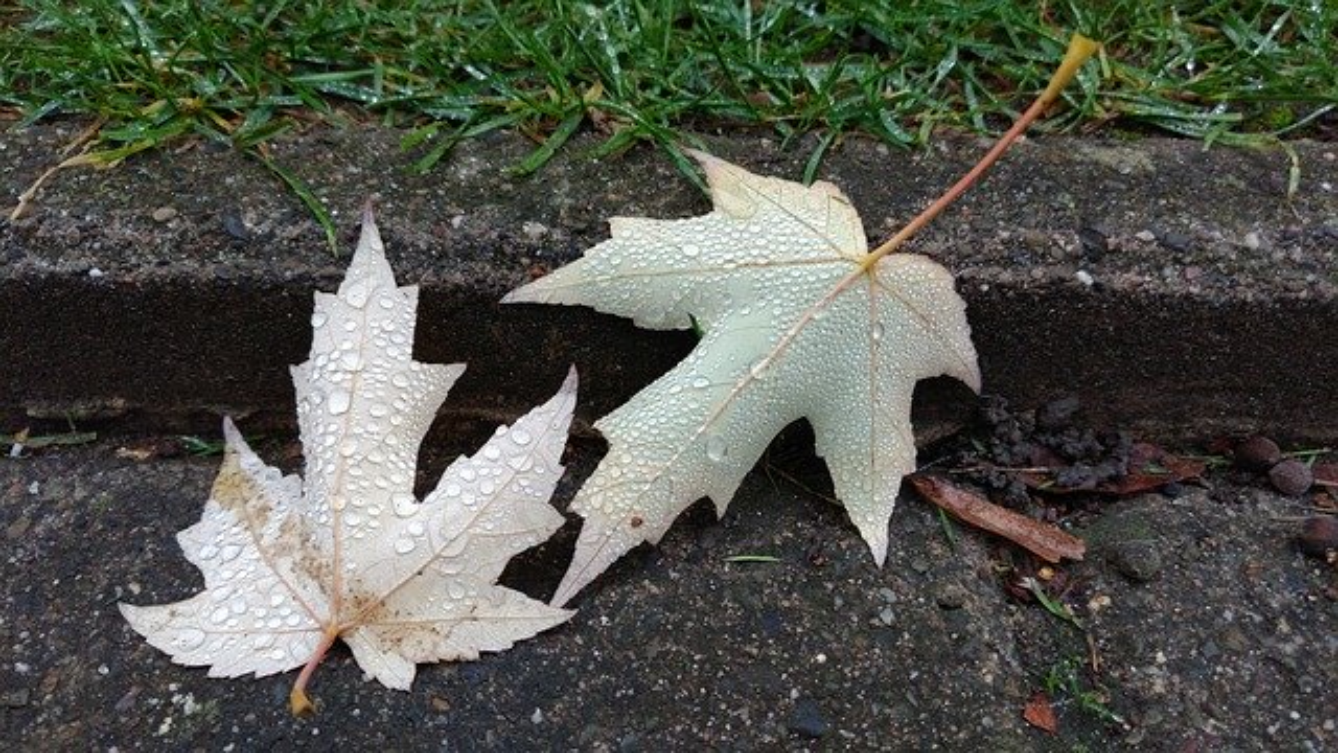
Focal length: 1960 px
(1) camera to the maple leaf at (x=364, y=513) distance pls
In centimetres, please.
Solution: Approximately 38.6cm
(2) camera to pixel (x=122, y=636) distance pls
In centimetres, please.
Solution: Approximately 39.2cm
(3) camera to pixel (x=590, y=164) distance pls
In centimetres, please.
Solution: Approximately 43.7cm
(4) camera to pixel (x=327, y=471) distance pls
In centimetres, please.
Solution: Approximately 38.9cm
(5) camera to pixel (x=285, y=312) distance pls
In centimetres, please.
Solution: Approximately 41.9cm
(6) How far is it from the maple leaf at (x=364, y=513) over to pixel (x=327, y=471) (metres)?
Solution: Approximately 0.012m
